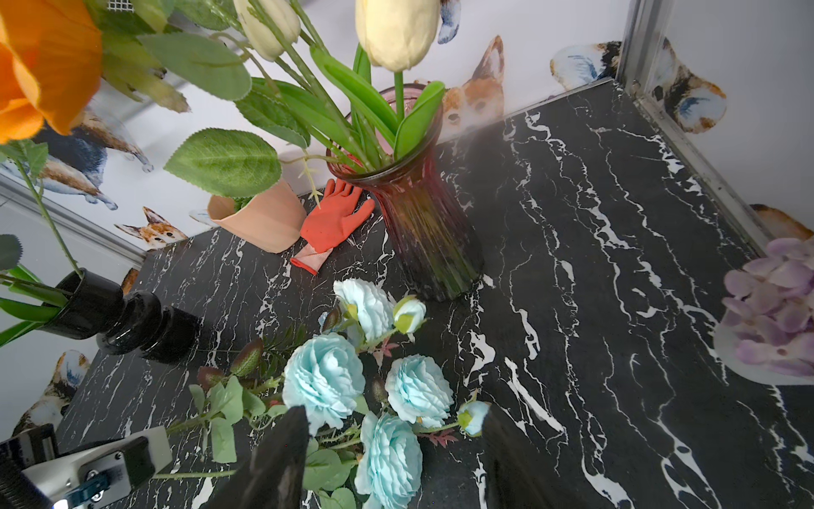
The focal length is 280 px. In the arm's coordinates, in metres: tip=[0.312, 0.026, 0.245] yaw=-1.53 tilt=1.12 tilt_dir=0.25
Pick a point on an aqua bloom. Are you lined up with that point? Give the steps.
Aqua bloom: at (388, 474)
Where the gripper would land, going straight down: (495, 456)
Error right in the picture ≈ -0.083 m
Error up in the picture ≈ -0.014 m
Picture right, in the arm's axes = (cos(yaw), sin(yaw)) = (cos(-1.53), sin(-1.53)) = (0.041, -0.999)
Picture up, in the arm's axes = (-sin(yaw), cos(yaw)) = (0.999, 0.041)
Move = error right × picture right + error up × picture up = -0.083 × (0.041, -0.999) + (-0.014) × (0.999, 0.041) = (-0.017, 0.082) m
Target = tip + move = (0.312, 0.026) + (-0.017, 0.082) = (0.295, 0.108) m
Distance to move = √((-0.017)² + 0.082²) = 0.084 m
Lined up (within 0.02 m)? 0.084 ≥ 0.02, so no
